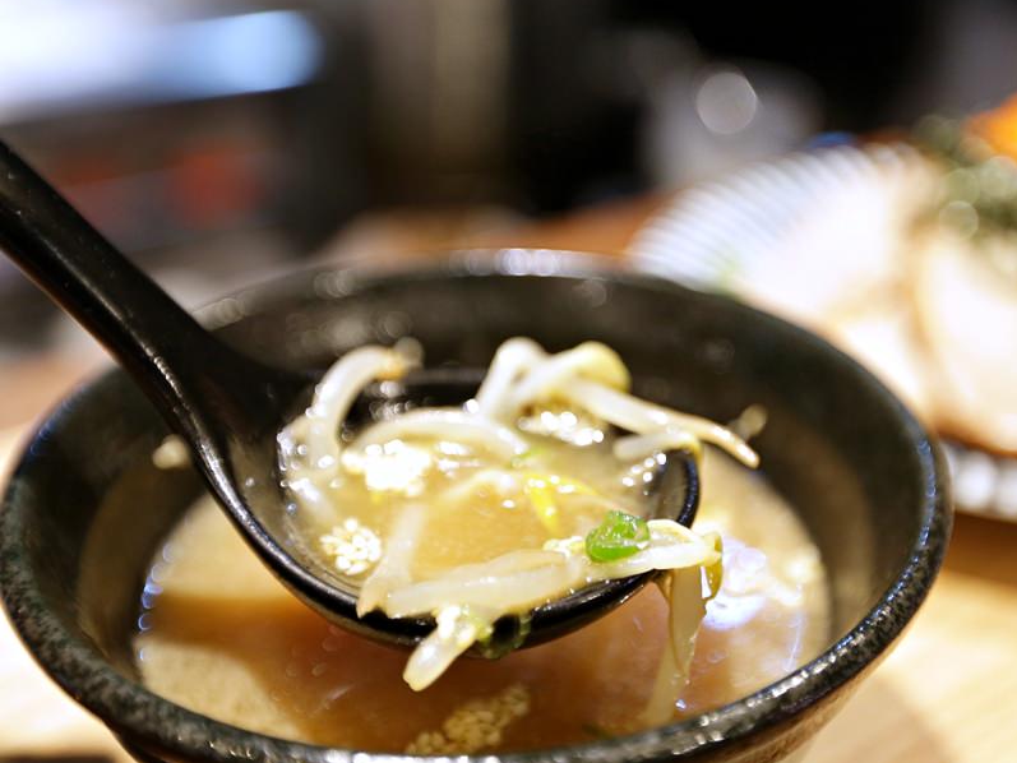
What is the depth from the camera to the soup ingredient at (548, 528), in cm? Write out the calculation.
Edge pixels: (278, 462), (759, 462)
Physical size across the line of sight ≈ 7.1 cm
Size in pixels = 759 - 278 = 481 px
Focal length ≈ 1640 px
Distance from the camera = focal length · physical size / size in pixels = 1640 · 7.1 / 481 = 24.2 cm
